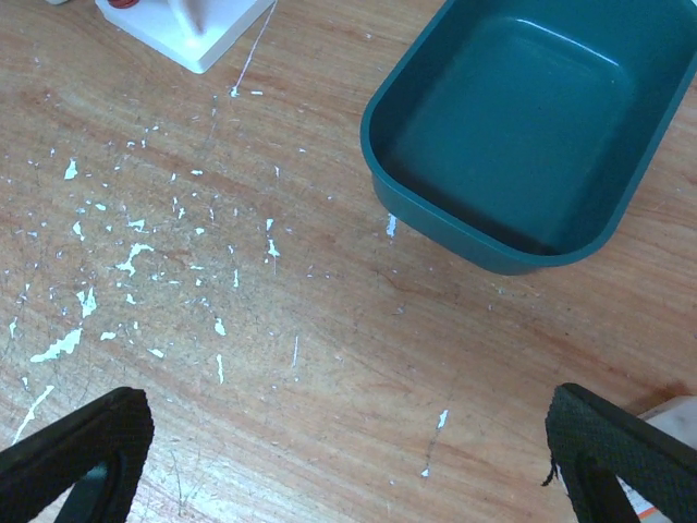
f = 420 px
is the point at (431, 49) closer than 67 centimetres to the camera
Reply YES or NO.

YES

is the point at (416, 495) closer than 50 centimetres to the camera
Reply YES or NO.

YES

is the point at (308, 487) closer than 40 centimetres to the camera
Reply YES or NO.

YES

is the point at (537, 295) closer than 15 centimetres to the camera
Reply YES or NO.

NO

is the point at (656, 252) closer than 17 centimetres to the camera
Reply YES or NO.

NO

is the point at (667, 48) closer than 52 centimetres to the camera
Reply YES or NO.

YES

